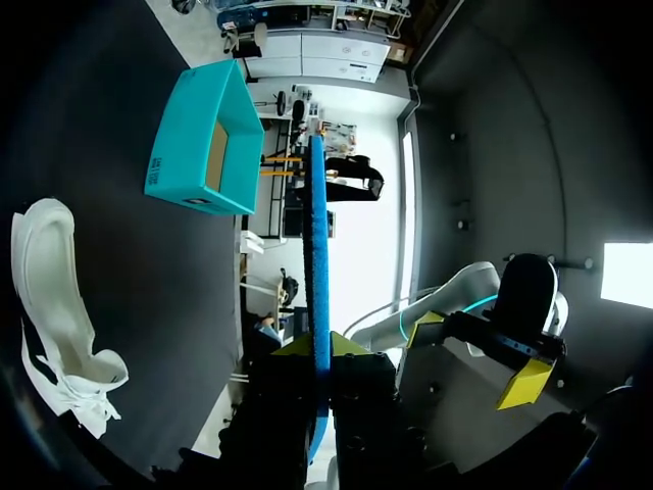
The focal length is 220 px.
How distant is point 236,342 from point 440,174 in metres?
3.38

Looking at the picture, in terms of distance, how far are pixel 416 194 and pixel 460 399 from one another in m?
3.14

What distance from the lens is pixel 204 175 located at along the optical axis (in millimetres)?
295

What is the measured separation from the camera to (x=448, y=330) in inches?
6.63

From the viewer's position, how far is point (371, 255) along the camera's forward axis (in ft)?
10.56

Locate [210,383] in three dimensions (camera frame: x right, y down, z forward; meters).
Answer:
(-0.382, 0.446, 0.548)

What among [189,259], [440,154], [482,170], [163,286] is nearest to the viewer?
[163,286]

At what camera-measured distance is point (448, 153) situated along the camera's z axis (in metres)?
2.82

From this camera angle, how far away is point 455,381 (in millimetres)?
2366

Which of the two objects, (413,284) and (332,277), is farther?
(332,277)

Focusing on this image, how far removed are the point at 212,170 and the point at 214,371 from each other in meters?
0.67

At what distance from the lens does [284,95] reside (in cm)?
189.7

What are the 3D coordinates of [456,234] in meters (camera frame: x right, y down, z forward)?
(2.048, -0.249, 2.899)

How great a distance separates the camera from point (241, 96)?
16.49 inches

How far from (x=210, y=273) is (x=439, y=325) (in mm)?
669

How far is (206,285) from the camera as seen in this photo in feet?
1.98

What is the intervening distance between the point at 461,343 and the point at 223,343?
267.0cm

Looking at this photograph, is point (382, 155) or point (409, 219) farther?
point (382, 155)

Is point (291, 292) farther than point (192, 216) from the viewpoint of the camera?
Yes

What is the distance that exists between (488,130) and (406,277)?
2451 millimetres

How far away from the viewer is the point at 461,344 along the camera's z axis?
2131 mm

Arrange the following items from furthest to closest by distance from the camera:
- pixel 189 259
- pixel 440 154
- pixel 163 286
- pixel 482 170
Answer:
pixel 440 154, pixel 482 170, pixel 189 259, pixel 163 286

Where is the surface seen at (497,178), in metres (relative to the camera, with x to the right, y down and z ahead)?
(2.148, -0.898, 1.930)
